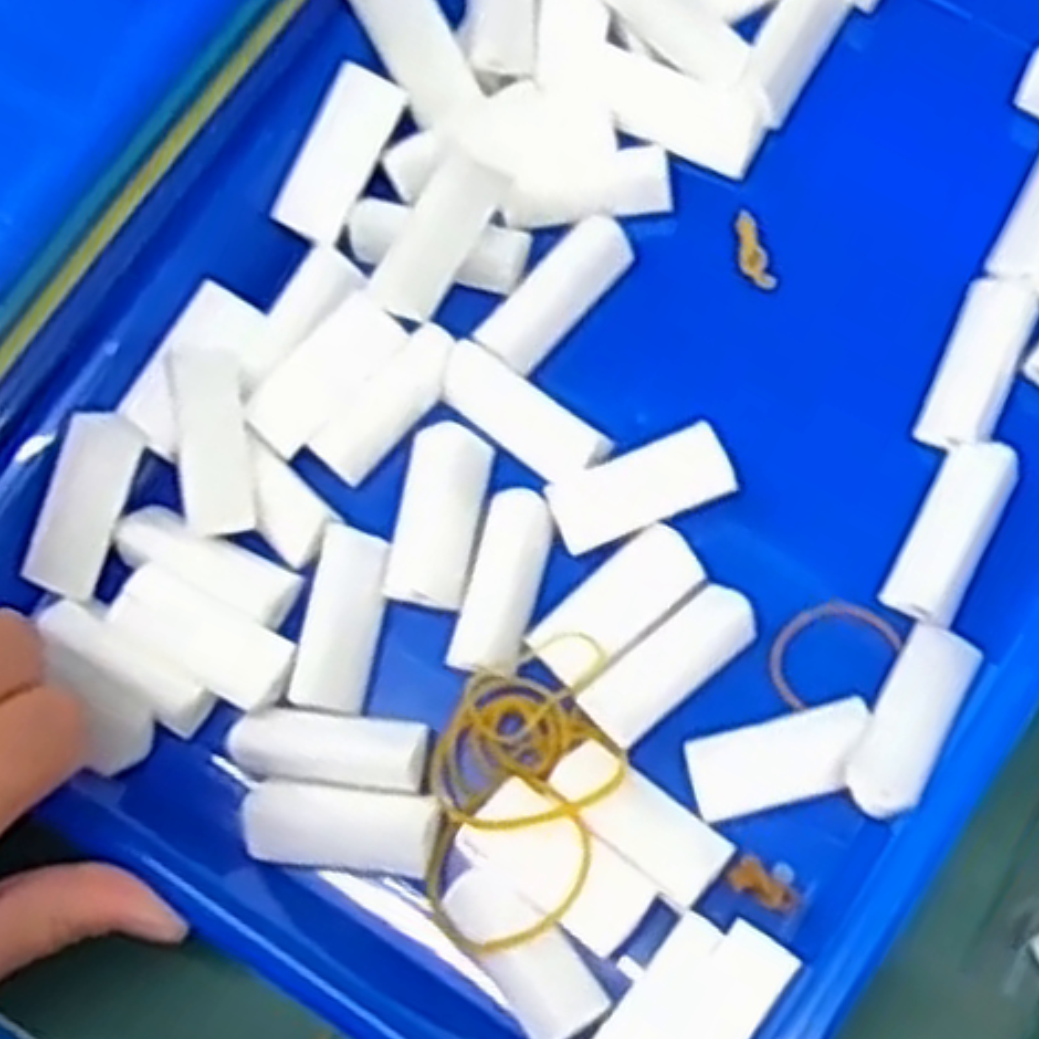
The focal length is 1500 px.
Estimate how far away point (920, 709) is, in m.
0.35
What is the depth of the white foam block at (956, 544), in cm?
37.5
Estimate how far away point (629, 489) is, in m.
0.38
